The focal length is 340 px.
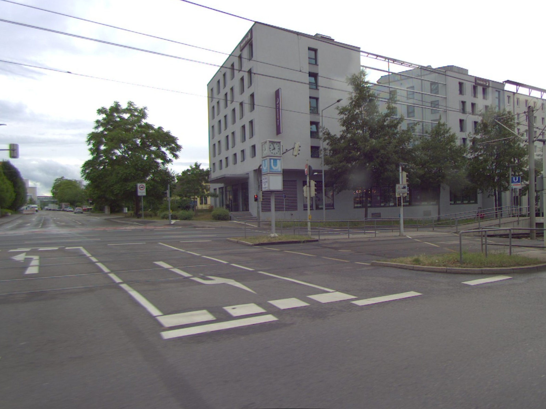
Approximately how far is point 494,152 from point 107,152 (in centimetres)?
4956

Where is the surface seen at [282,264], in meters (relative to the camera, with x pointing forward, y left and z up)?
(9.19, -0.26, -1.59)

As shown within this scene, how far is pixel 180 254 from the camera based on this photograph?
1123 cm

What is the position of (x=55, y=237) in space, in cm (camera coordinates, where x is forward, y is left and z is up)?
(1748, 1084, -159)

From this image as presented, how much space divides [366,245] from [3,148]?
26.3 metres

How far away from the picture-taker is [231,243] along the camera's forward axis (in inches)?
579

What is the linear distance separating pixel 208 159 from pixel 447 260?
50570 millimetres

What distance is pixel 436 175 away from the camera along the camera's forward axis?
3936cm

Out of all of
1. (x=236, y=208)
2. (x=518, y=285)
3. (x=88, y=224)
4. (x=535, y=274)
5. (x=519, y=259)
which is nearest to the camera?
(x=518, y=285)

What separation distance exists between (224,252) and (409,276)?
671 centimetres

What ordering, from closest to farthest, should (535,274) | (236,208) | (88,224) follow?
(535,274) < (88,224) < (236,208)

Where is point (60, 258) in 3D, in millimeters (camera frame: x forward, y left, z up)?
(10761, 6539, -1593)

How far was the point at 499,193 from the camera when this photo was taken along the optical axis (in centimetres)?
5665

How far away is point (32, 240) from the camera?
53.3 ft

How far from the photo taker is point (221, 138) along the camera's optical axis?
4895 cm

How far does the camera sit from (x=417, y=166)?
41.3 m

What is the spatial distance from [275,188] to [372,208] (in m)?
33.3

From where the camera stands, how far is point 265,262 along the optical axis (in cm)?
947

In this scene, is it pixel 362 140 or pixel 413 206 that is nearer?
pixel 362 140

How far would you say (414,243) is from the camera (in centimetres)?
1403

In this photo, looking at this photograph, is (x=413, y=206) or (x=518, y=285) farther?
(x=413, y=206)

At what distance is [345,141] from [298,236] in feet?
66.7
